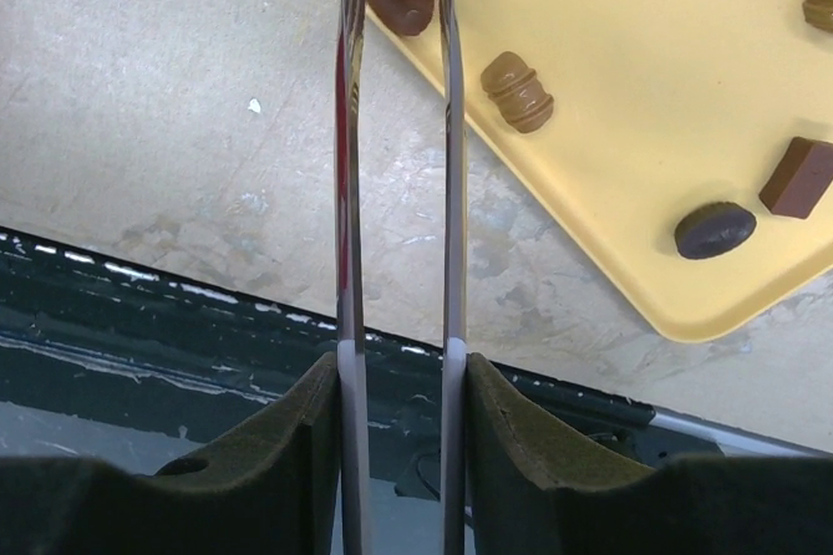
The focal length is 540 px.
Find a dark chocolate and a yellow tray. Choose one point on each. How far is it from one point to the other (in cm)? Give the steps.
Dark chocolate: at (716, 227), depth ≈ 26.0 cm
Yellow tray: at (691, 81), depth ≈ 23.7 cm
Offset in the image plane ≈ 6.6 cm
Depth offset = 26.0 - 23.7 = 2.3 cm
Total distance = √(offset in the image plane² + depth offset²) = √(6.6² + 2.3²) = 7.0 cm
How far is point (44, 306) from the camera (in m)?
0.28
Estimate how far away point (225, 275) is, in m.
0.28
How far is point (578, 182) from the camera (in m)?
0.26
